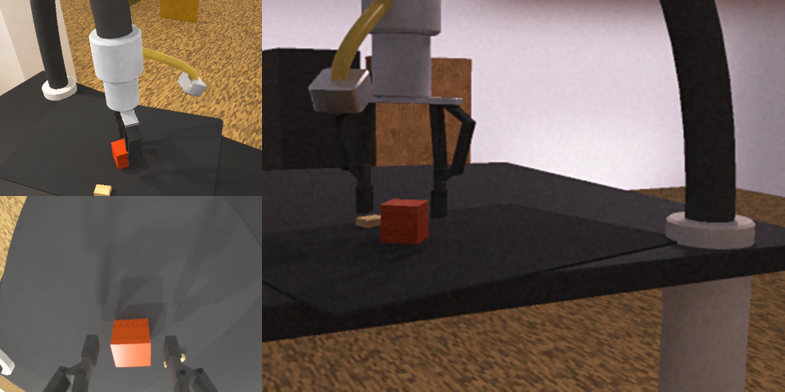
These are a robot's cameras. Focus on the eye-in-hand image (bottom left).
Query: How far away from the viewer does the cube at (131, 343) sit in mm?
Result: 137 millimetres.
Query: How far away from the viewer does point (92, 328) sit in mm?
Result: 177 millimetres.
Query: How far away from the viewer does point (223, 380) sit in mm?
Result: 259 millimetres.
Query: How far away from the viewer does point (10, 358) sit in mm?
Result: 228 millimetres.
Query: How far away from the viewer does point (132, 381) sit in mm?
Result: 236 millimetres.
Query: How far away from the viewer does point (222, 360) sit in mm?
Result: 217 millimetres.
